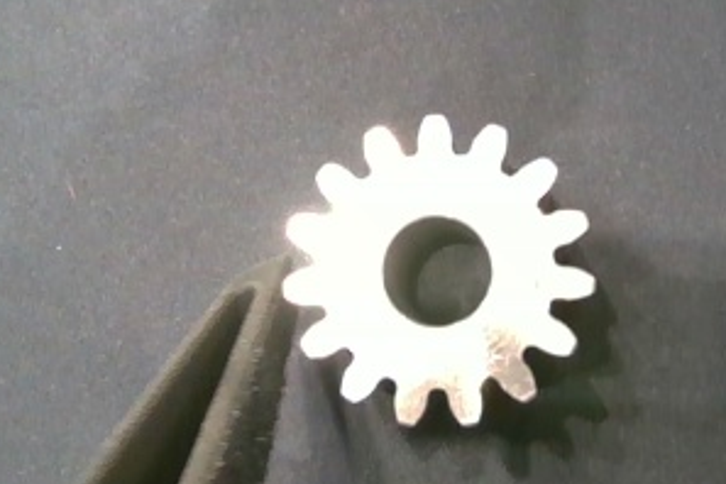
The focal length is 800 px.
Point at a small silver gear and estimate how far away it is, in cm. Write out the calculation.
Pixel: (429, 184)
Opposite edges: (440, 116), (440, 389)
Size in pixels = 389 - 116 = 273 px
Physical size ≈ 3.5 cm
Distance from the camera = focal length * physical size / size in pixels = 800 * 3.5 / 273 = 10.3 cm
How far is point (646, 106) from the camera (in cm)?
12.9
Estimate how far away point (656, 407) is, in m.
0.13
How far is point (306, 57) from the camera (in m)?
0.13
